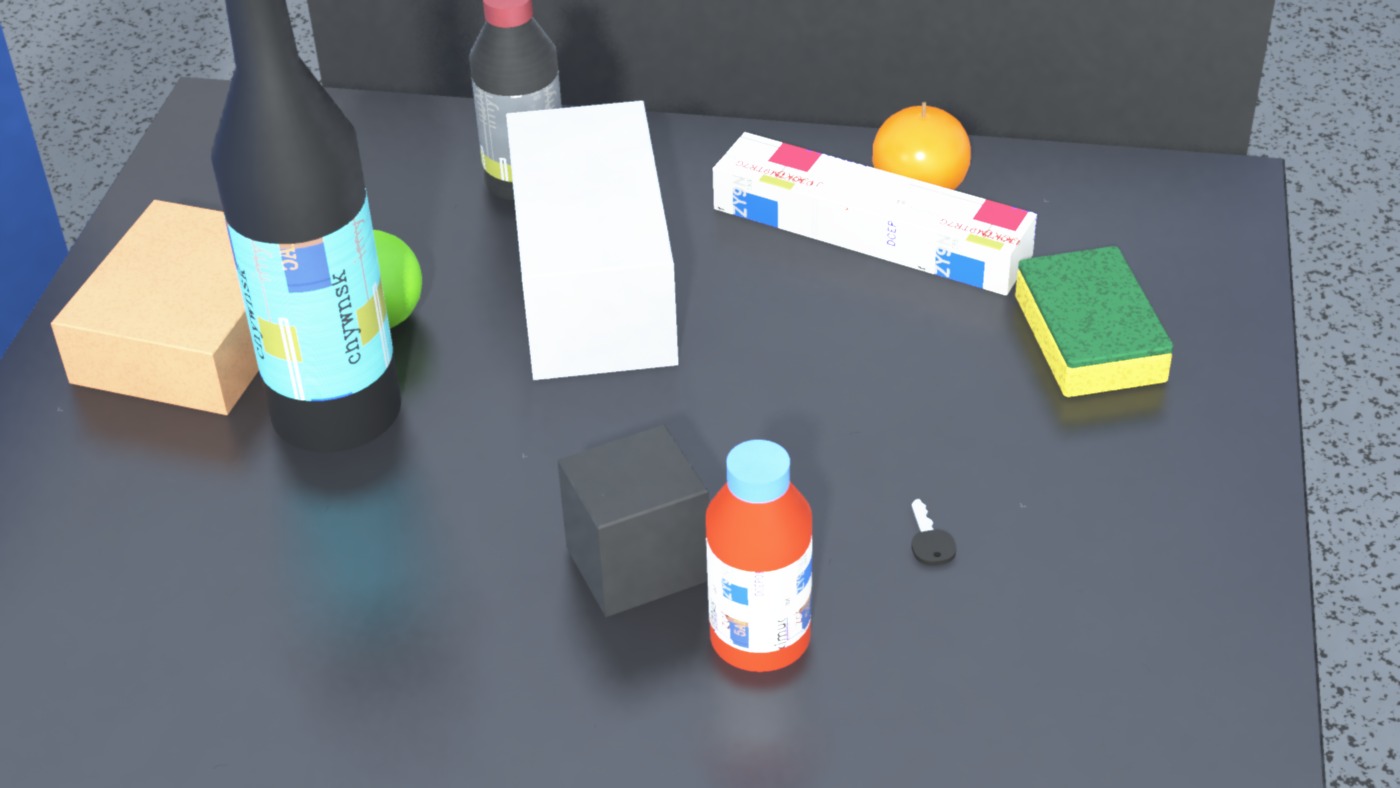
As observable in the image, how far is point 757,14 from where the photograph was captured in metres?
1.674

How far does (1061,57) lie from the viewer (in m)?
1.653

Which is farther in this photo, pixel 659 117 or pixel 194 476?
pixel 659 117

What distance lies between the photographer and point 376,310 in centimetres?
113.7

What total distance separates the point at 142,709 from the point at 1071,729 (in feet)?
1.523

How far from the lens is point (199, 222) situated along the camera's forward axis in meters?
1.259

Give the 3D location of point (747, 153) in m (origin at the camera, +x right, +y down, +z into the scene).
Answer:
(0.030, -0.154, 1.321)

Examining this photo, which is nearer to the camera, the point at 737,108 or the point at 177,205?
the point at 177,205

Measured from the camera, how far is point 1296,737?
3.293 feet

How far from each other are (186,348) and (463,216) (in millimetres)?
233

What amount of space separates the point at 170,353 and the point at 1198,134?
0.889 metres

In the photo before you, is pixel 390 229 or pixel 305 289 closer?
pixel 305 289

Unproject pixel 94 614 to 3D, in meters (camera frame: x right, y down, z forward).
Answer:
(-0.320, 0.116, 1.086)

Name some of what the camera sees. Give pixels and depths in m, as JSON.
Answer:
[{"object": "bottle", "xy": [509, 82], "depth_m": 1.285}]

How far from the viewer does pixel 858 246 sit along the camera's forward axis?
4.241 ft

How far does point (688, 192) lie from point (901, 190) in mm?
147

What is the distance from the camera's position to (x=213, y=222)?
4.128 feet

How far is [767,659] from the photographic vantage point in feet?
3.406
